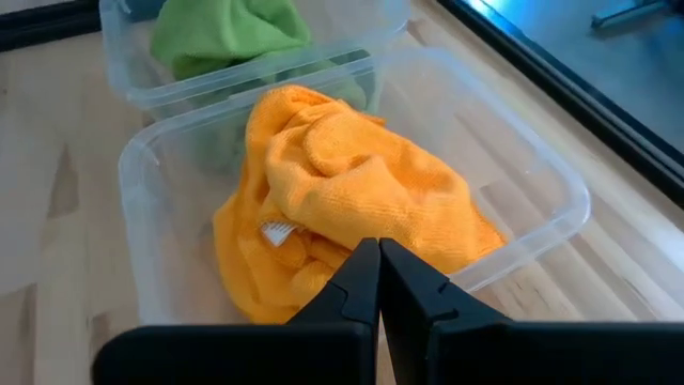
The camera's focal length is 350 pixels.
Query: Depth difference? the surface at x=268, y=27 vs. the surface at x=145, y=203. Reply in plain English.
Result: About 0.123 m further away.
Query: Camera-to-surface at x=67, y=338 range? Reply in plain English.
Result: The surface at x=67, y=338 sits about 0.300 m away.
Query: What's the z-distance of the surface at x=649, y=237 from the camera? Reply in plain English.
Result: It's 0.357 m away.
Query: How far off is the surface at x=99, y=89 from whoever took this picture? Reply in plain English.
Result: It's roughly 0.482 m from the lens.
